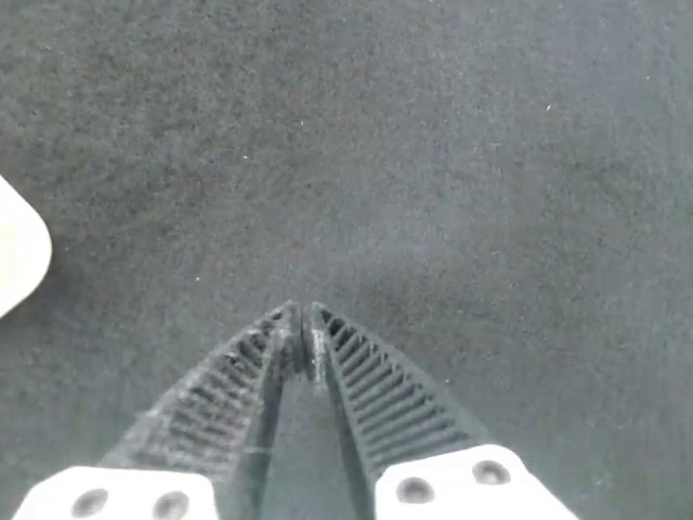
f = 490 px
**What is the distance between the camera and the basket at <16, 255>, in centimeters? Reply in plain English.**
The basket at <16, 255> is at a depth of 14.8 cm.

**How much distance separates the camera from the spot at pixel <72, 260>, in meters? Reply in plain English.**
Looking through the camera, the spot at pixel <72, 260> is about 0.156 m away.

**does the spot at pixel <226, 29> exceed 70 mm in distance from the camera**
Yes

